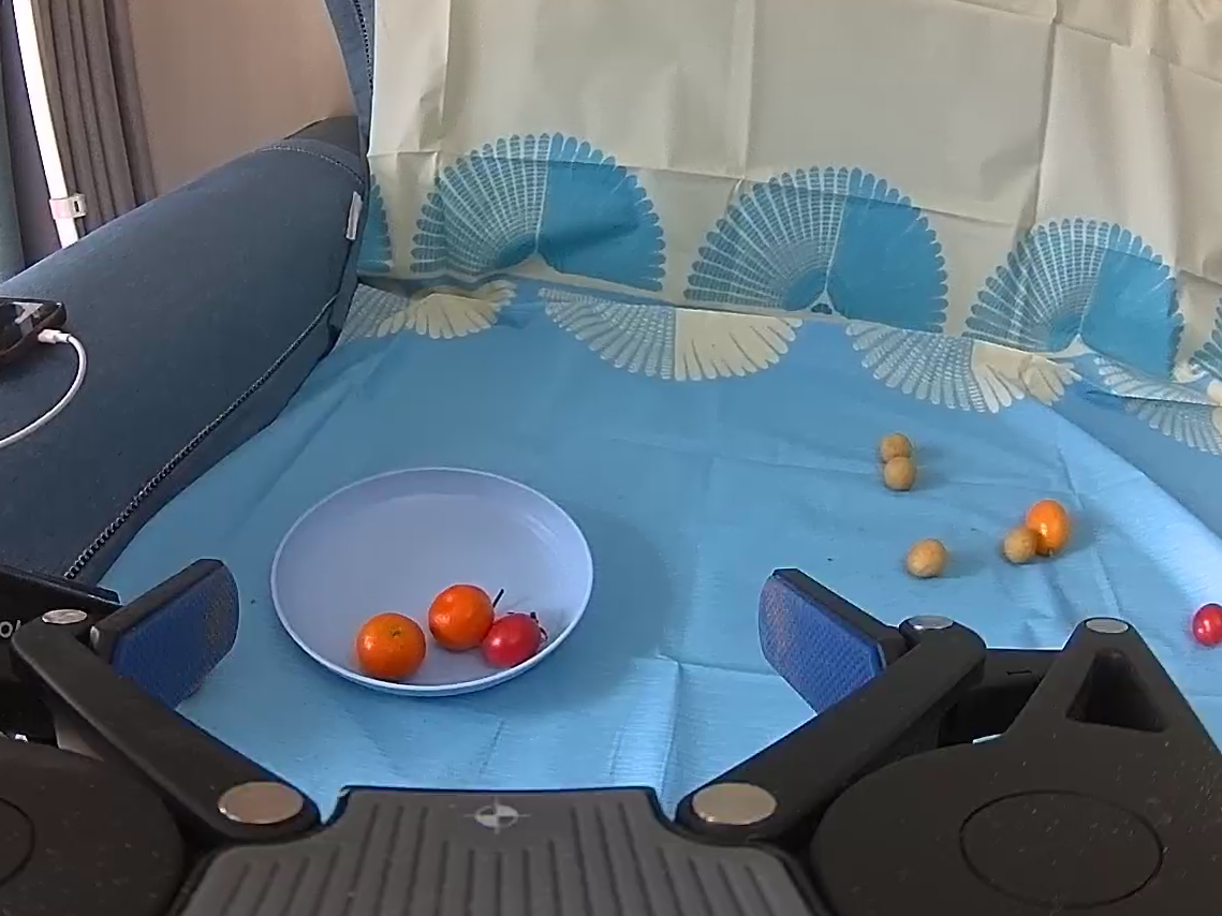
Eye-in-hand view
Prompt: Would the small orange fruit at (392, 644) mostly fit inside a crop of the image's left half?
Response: Yes.

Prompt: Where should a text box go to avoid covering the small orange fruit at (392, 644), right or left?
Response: Right.

